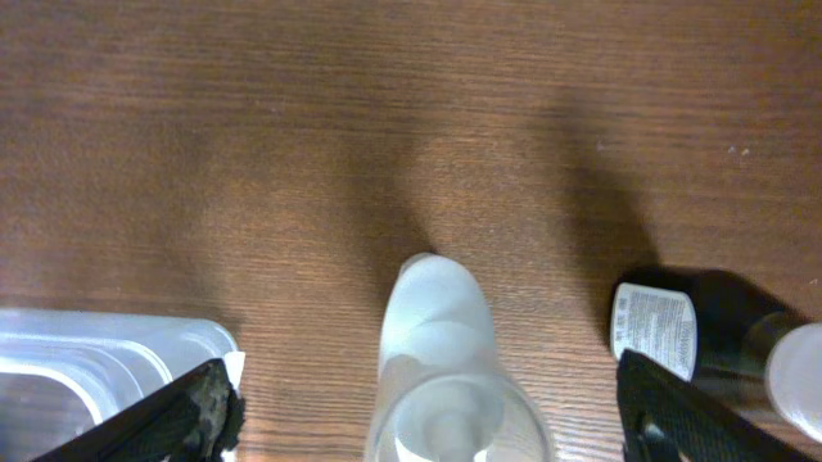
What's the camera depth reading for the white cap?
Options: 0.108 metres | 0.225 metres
0.108 metres
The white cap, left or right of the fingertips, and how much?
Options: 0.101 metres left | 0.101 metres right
0.101 metres right
